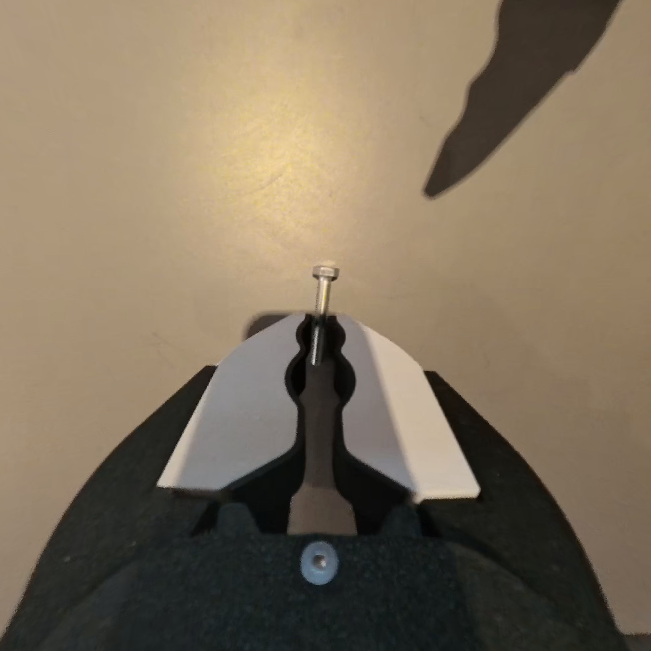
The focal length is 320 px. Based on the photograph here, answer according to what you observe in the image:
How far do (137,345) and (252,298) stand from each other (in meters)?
0.055

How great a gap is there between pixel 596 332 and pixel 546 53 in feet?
0.420

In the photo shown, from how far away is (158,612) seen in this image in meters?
0.042

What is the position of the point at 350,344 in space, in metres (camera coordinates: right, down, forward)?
(0.008, 0.007, 0.106)

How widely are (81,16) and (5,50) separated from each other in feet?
0.098

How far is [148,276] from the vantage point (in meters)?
0.138

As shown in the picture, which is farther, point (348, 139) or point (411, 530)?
point (348, 139)

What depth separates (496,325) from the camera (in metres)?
0.159

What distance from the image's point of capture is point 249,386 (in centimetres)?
8.7

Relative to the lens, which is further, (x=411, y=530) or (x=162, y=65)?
(x=162, y=65)

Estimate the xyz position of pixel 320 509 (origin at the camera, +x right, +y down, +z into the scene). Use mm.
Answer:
(-3, 99, 167)

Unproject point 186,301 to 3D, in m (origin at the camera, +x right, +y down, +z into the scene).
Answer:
(-0.061, -0.010, 0.142)

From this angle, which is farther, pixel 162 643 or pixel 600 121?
pixel 600 121

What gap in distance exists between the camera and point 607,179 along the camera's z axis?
5.99 inches

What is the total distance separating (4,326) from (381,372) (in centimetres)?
15.8

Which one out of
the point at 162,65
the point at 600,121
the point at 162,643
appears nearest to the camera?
the point at 162,643

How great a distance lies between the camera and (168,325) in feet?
0.468

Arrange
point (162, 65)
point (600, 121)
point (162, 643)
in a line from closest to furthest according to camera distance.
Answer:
1. point (162, 643)
2. point (162, 65)
3. point (600, 121)

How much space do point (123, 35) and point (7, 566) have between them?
243 millimetres

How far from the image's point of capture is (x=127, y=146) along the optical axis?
129 millimetres

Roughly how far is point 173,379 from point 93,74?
4.78 inches

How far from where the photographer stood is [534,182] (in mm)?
149

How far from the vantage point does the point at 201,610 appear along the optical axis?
4.2 centimetres
